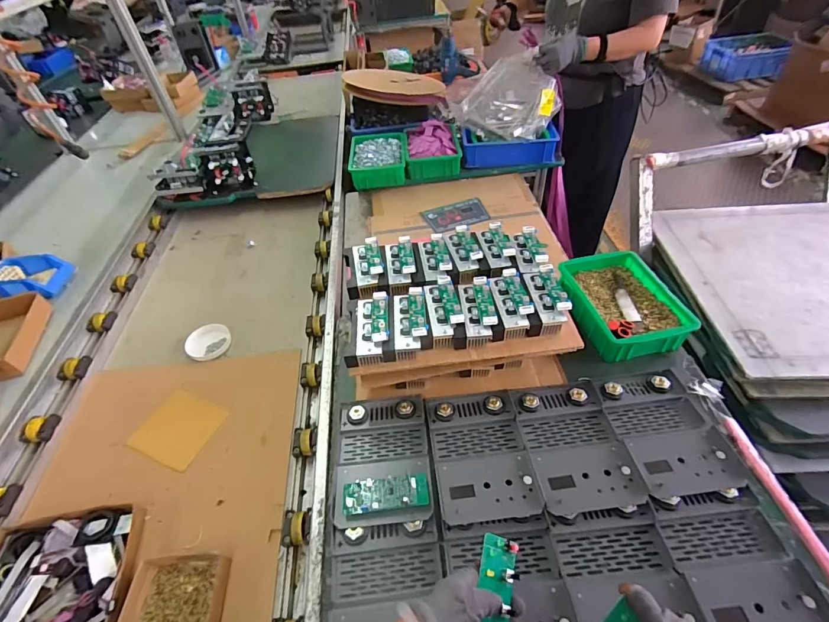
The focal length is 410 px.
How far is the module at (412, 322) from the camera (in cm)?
72.1
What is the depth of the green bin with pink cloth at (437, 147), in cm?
138.1
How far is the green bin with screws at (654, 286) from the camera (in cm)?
88.4
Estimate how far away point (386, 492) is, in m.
0.615
